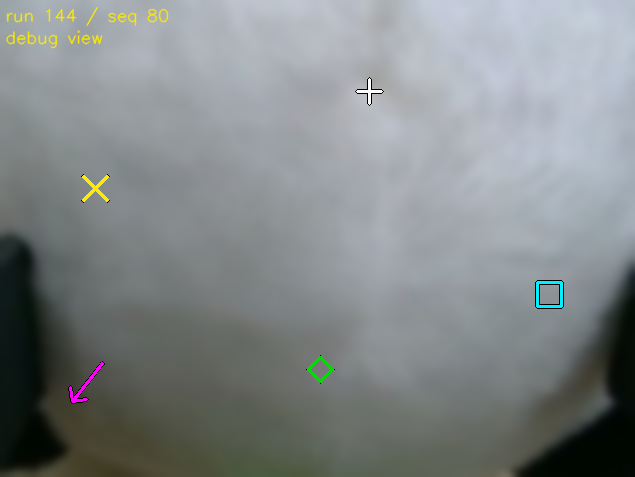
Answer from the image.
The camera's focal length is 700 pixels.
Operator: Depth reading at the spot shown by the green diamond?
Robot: The range from the camera to the spot shown by the green diamond is 7.7 centimetres.
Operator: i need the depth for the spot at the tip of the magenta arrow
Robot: From where the picture was taken, the spot at the tip of the magenta arrow is about 8.8 centimetres away.
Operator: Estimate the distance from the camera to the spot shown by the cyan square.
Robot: The z-distance from the camera to the spot shown by the cyan square is 8.0 centimetres.
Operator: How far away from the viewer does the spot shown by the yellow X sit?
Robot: The spot shown by the yellow X has a depth from the camera of 7.5 centimetres.
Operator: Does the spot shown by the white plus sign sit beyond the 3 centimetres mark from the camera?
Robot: Yes
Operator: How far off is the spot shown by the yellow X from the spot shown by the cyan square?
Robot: The 3D distance between the spot shown by the cyan square and the spot shown by the yellow X comes to 5.2 centimetres.
